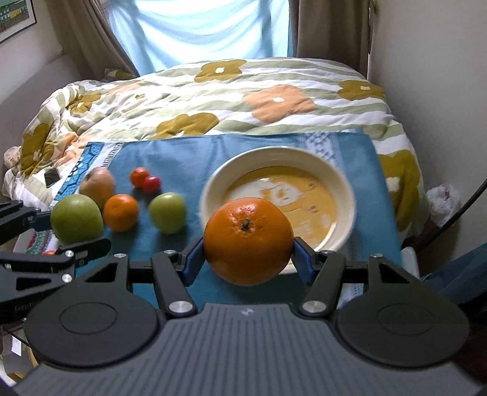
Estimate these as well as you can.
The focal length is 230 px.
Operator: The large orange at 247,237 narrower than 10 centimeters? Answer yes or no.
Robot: Yes
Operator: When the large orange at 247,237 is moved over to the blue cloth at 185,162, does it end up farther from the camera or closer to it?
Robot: Farther
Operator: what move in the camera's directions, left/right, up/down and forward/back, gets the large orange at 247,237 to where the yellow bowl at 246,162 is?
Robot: Left 0.1 centimeters / up 6.3 centimeters / forward 23.1 centimeters
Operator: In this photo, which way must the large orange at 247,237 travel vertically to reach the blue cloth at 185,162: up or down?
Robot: Up
